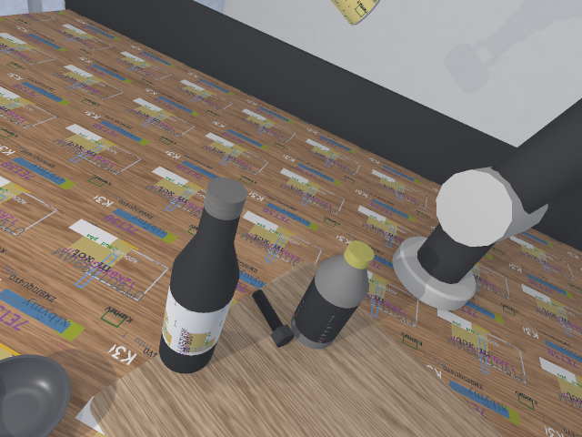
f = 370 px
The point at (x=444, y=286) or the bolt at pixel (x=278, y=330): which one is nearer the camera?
Looks like the bolt at pixel (x=278, y=330).
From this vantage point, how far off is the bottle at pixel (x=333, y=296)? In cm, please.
Close to 40.3 cm.
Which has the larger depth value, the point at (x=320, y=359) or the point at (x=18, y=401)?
It's the point at (x=320, y=359).
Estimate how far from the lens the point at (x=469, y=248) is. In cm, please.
Roughly 54.3 cm.
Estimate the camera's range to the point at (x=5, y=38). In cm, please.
Looks like 80.3 cm.
